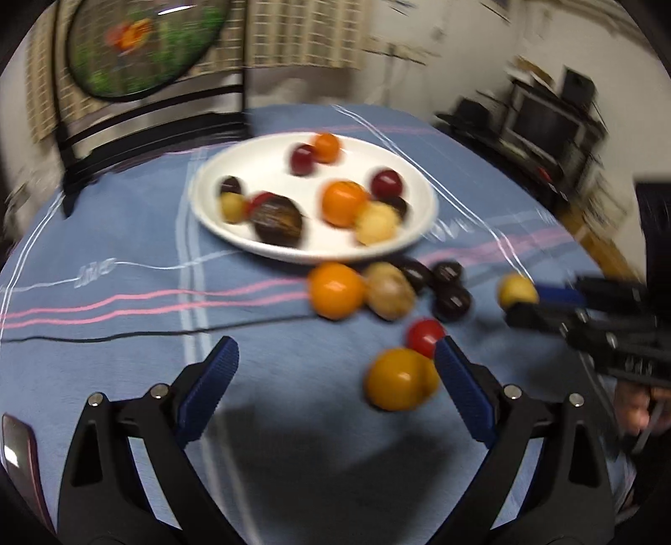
Please report the distance between the lens and pixel <315, 320>.
17.4 cm.
Depth estimate for pixel <215, 239>, please.
21.1 cm.
Pixel <488, 311> is how far from the camera?
19.0 cm.
For this image, determine the depth of pixel <319, 299>.
16.1 cm.
If you measured from the camera, would pixel <185, 221> or pixel <155, 158> be closer?
Pixel <185, 221>.
Estimate the camera's range to pixel <256, 270>.
19.7 cm.
